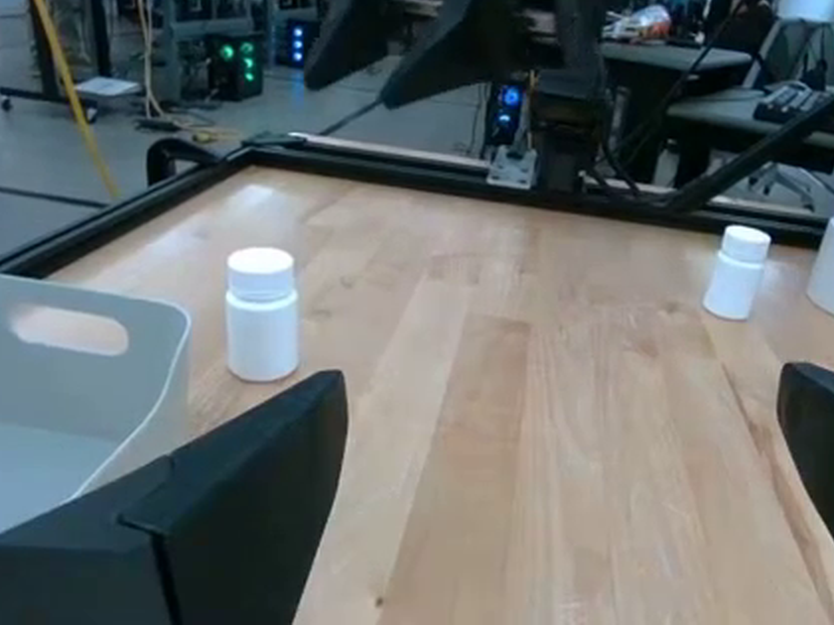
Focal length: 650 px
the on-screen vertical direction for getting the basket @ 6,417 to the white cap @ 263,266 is up
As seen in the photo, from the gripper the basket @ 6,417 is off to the left.
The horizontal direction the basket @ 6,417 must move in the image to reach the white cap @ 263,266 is right.
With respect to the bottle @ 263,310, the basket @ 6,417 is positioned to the left in the frame.
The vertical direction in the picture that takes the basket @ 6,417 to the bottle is up.
